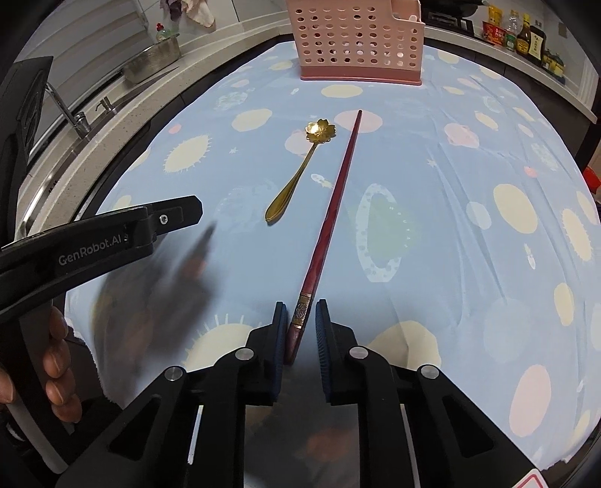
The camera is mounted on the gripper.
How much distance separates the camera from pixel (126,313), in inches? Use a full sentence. From where the picture was taken, pixel (126,313) is about 5.6 inches away.
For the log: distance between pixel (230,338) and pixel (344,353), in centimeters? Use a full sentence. From pixel (230,338) to pixel (344,353) it is 7.3 centimeters.
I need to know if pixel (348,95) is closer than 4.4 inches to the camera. no
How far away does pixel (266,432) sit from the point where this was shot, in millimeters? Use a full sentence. Pixel (266,432) is at a depth of 94 millimeters.
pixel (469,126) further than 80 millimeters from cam yes
